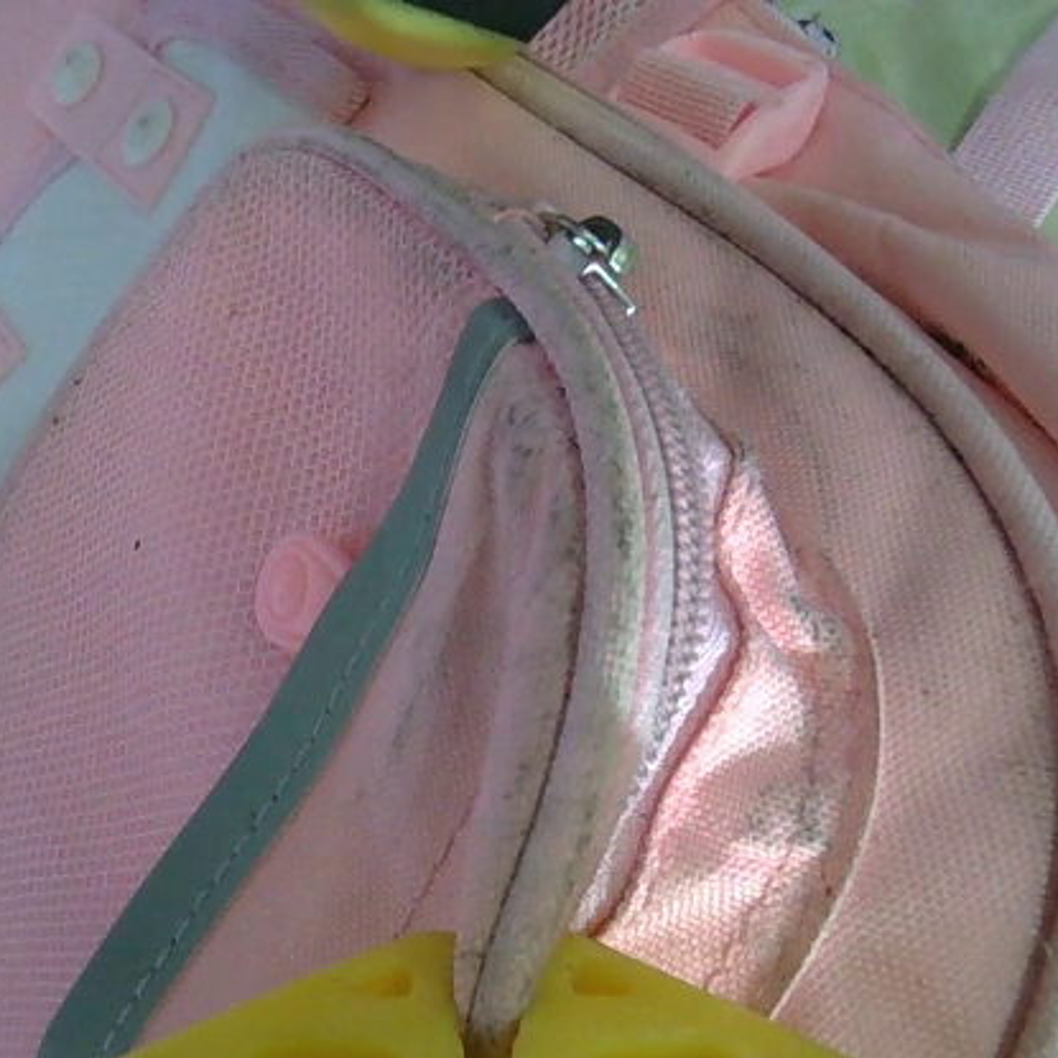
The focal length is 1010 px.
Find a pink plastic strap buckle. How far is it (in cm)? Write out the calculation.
Position in the image: (738, 95)
Edge pixels: (668, 44), (804, 139)
Span in the image = √((804 − 668)² + (139 − 44)²) = 166 px
Physical span ≈ 2.8 cm
Distance = focal length × physical span ÷ span in the image = 1010 × 2.8 ÷ 166 = 17.0 cm
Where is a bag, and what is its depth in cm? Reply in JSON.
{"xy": [521, 503], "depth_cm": 9.4}
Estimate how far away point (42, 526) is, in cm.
16.5
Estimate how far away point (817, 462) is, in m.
0.114
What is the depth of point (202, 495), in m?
0.143
